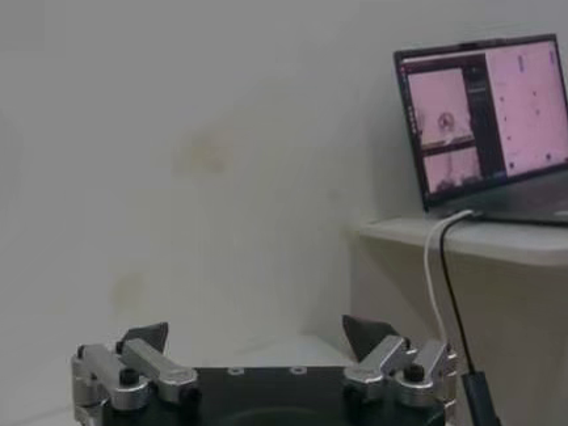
Say the depth of the spot at pixel (245, 185). (in meters)
0.678m
Please compute the straight-line distance between the spot at pixel (346, 5) and the spot at pixel (45, 380). (in meters)
0.745m
Checking: how far is the spot at pixel (55, 273) from my camera right now? (in meters)
0.567m
How far does the spot at pixel (4, 3) lie from the point of view of this shot? (in meters)
0.525m
Work out how far the spot at pixel (158, 83) is from the camera's viewpoint. (in meters)
0.613m
